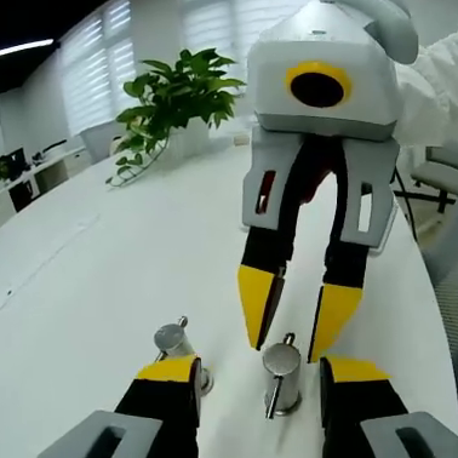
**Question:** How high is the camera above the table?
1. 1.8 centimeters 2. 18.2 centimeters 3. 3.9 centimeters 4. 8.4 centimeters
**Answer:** 2

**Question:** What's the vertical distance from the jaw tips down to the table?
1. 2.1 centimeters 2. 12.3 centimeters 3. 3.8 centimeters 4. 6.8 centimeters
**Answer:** 4

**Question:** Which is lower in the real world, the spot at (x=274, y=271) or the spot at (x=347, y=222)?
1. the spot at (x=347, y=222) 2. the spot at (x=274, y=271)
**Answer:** 2

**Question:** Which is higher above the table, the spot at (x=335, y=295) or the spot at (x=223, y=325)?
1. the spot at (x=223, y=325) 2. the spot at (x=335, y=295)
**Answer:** 2

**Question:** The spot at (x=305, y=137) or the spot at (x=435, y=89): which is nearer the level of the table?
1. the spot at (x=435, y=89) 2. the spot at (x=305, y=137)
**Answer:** 2

